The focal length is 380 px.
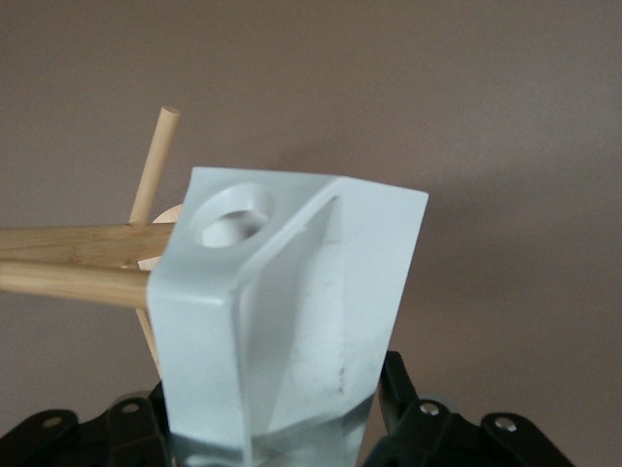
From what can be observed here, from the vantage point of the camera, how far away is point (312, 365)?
0.384 feet

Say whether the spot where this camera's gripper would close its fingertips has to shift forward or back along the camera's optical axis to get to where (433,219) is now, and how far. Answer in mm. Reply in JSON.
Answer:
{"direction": "forward", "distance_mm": 203}

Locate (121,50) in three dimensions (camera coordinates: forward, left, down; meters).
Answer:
(0.362, 0.186, -0.182)

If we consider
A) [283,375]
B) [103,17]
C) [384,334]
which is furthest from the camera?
[103,17]

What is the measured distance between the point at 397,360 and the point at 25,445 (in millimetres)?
116

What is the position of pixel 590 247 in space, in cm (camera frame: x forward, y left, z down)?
(36.7, -27.2, 1.0)

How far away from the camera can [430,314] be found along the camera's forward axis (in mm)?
372

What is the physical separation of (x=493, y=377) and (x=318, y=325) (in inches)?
13.23

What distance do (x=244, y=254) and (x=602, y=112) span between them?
42.2 centimetres

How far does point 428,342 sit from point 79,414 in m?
0.36

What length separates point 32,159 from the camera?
1.205ft

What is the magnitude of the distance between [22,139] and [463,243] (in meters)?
0.44

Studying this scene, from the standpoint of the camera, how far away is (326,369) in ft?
0.40

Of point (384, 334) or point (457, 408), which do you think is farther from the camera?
point (457, 408)

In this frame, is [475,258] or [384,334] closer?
[384,334]

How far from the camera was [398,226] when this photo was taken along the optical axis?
4.95 inches

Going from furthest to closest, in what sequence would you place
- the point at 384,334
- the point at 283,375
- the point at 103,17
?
the point at 103,17 → the point at 384,334 → the point at 283,375

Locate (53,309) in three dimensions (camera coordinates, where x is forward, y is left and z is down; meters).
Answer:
(0.375, 0.261, 0.072)

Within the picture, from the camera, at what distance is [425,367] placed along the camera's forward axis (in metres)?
0.37

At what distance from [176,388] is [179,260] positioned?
0.03 m

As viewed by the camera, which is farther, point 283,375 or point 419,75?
point 419,75

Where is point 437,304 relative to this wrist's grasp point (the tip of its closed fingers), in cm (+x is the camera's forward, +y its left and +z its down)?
(20.7, -13.2, 0.3)

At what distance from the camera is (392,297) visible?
0.443 ft

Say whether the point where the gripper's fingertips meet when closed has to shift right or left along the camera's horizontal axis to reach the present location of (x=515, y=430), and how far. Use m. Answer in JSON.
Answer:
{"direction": "right", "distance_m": 0.063}

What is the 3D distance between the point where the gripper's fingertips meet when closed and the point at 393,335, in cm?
22.9

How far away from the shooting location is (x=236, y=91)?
36.3 cm

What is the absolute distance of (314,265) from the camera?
10.4 centimetres
